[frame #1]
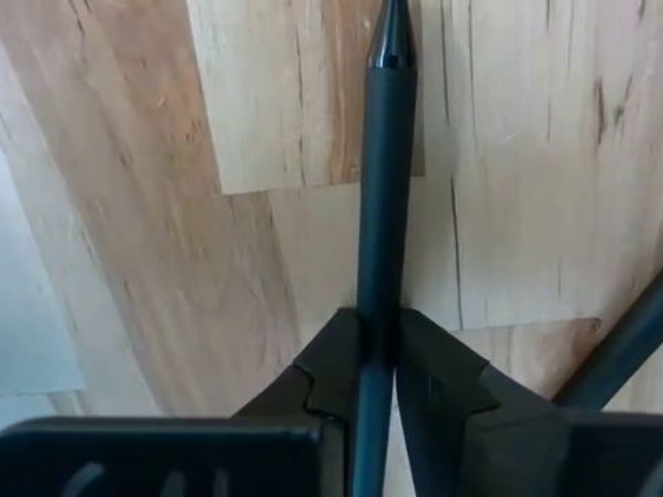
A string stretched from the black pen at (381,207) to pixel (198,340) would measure 5.5 cm.
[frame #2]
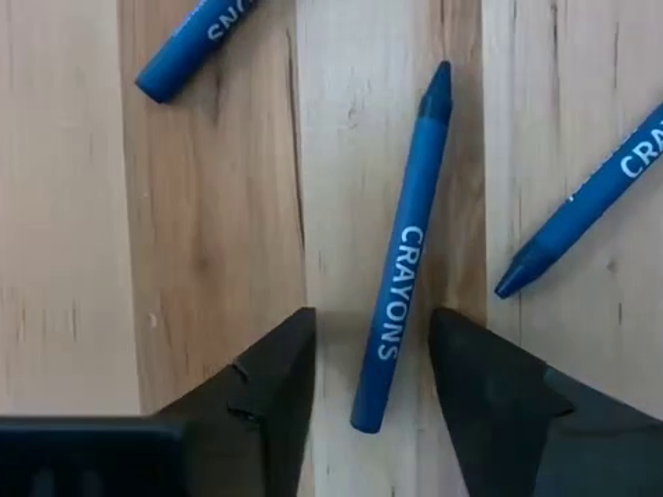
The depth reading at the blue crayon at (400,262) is 10.0 cm.
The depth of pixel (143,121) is 11.1 cm.
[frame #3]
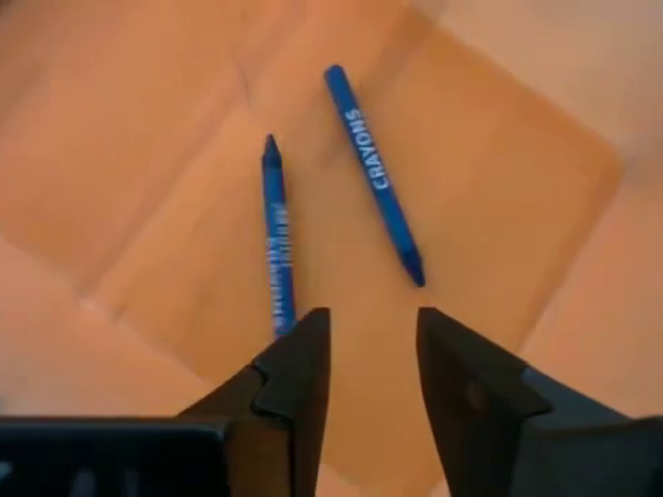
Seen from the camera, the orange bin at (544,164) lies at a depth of 17.7 cm.
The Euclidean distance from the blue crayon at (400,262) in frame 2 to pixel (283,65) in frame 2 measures 5.5 cm.
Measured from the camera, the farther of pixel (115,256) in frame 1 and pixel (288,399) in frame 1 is pixel (115,256) in frame 1.
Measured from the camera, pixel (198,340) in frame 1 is 10.9 cm away.
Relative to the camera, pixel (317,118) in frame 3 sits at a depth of 17.5 cm.
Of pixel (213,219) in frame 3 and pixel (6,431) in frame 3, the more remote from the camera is pixel (213,219) in frame 3.
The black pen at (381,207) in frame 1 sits 9.2 cm from the camera.
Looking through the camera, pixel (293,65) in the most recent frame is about 17.7 cm away.
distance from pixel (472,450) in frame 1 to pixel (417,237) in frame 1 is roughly 5.0 cm
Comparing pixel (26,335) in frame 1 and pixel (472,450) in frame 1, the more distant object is pixel (26,335) in frame 1.
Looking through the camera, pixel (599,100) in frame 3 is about 18.1 cm away.
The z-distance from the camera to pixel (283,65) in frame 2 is 10.8 cm.
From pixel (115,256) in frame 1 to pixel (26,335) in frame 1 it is 3.2 cm.
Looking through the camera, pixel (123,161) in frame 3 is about 16.9 cm away.
